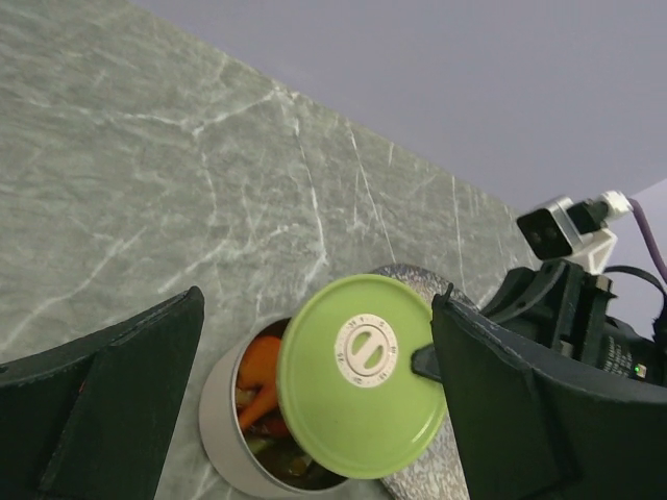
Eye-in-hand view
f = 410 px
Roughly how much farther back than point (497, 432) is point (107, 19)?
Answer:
32.3 centimeters.
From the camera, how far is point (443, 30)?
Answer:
51.1 centimeters or so.
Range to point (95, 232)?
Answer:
The camera is 30.3 centimeters from point (95, 232).
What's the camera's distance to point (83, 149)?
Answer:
About 32.9 centimeters.
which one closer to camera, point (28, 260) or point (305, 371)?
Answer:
Should be point (305, 371).
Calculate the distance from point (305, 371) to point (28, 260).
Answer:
I'd say 20.2 centimeters.
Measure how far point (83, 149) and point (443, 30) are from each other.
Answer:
About 43.5 centimeters.
